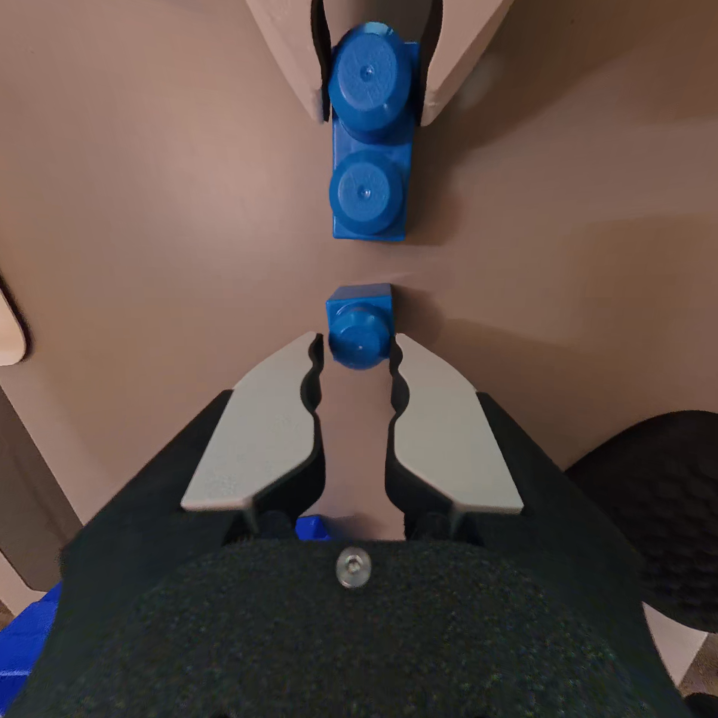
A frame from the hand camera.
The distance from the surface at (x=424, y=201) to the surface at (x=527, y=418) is 15 centimeters.
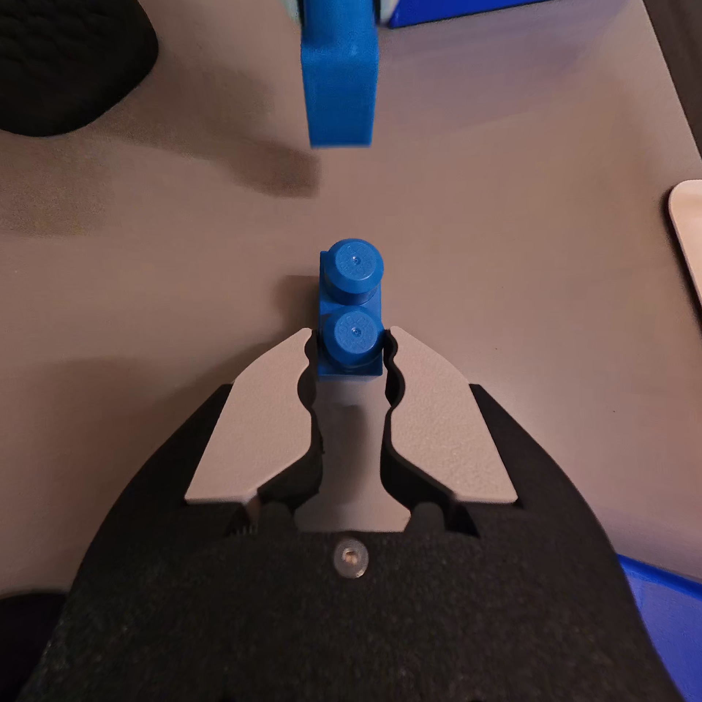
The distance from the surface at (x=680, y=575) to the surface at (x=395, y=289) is 24 centimeters.
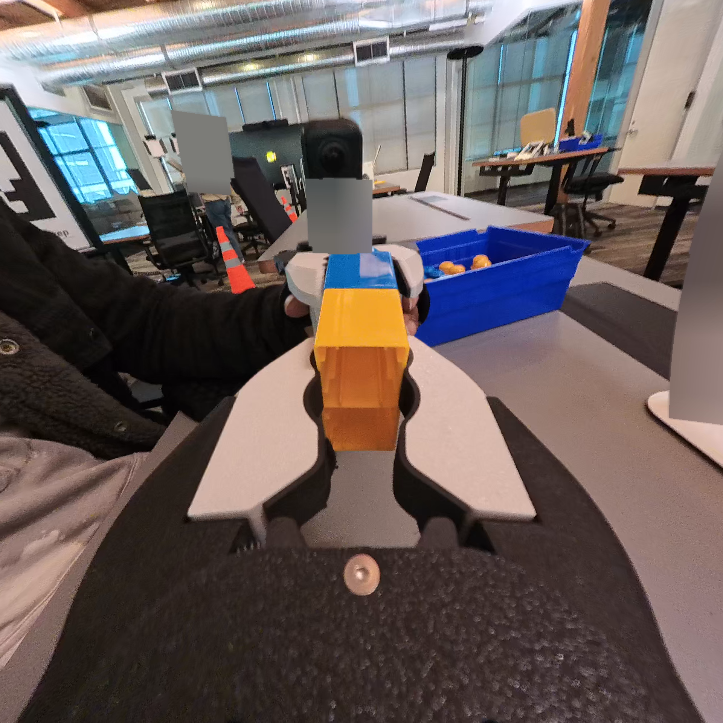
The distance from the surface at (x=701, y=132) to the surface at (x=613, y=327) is 531 centimeters.
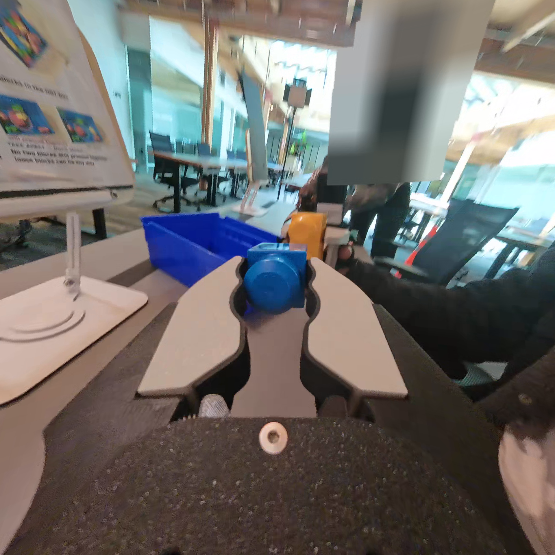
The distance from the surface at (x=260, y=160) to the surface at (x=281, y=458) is 135 centimeters.
